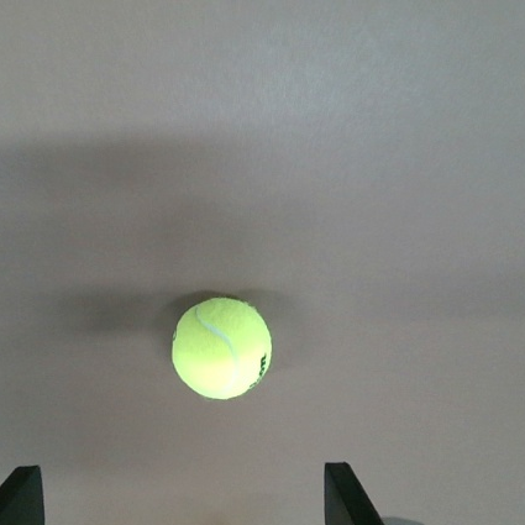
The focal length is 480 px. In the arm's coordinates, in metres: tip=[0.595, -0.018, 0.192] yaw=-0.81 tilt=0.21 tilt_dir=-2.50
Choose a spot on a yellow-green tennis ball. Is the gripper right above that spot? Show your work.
Yellow-green tennis ball: at (221, 348)
Where the gripper would land: (201, 314)
Gap right in the picture: about 0.013 m
Gap up in the picture: about -0.017 m
Picture right, in the arm's axes = (cos(yaw), sin(yaw)) = (cos(-0.81), sin(-0.81)) = (0.689, -0.724)
Picture up, in the arm's axes = (-sin(yaw), cos(yaw)) = (0.724, 0.689)
Move = gap right * picture right + gap up * picture up = 0.013 * (0.689, -0.724) + (-0.017) * (0.724, 0.689) = (-0.003, -0.021) m
Target = tip + move = (0.595, -0.018) + (-0.003, -0.021) = (0.592, -0.039) m
Length of the move = sqrt((-0.003)^2 + (-0.021)^2) = 0.021 m
Lined up (within 0.02 m)? 0.021 >= 0.02, so no
